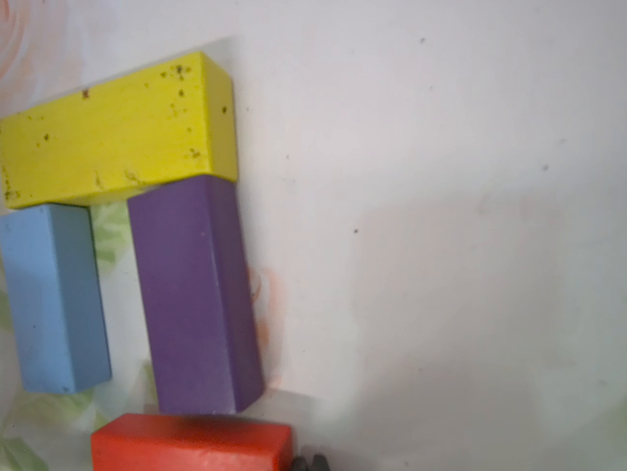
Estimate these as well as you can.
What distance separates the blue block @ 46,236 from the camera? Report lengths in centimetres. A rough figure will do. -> Roughly 11cm
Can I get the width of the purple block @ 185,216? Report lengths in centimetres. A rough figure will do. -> Roughly 3cm
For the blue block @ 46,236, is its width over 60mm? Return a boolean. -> False
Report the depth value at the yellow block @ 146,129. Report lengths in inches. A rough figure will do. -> Roughly 4in
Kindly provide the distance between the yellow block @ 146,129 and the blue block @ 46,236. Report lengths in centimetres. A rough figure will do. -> Roughly 5cm
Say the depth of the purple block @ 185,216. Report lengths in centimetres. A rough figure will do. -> Roughly 9cm
